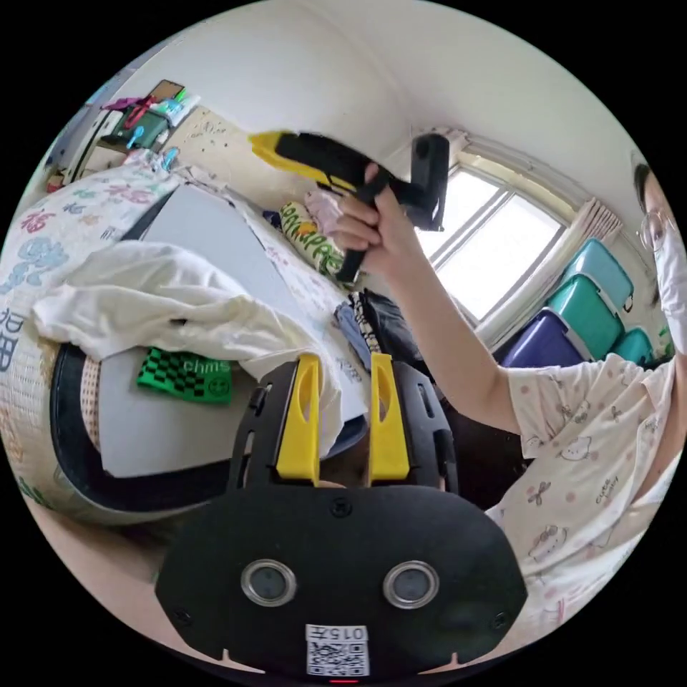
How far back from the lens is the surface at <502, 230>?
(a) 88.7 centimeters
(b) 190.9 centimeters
b
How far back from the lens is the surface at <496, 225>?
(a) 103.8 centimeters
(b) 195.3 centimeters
b
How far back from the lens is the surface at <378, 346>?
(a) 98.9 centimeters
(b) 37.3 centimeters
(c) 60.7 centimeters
a
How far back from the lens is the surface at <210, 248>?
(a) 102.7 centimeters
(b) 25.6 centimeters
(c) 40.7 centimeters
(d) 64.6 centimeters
d
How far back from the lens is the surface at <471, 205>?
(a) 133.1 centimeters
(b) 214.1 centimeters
b
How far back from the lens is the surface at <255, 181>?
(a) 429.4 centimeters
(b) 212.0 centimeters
b
